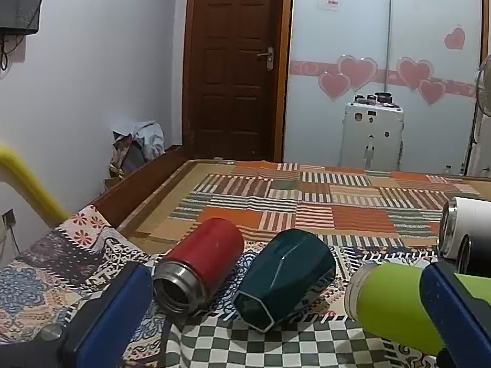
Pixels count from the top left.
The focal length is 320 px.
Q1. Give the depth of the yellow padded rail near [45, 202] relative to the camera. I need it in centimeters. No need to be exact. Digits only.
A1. 109

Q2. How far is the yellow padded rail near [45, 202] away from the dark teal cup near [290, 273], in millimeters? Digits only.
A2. 1325

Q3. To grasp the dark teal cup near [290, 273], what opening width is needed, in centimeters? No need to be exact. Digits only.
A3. 6

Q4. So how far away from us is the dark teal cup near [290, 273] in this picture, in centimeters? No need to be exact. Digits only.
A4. 26

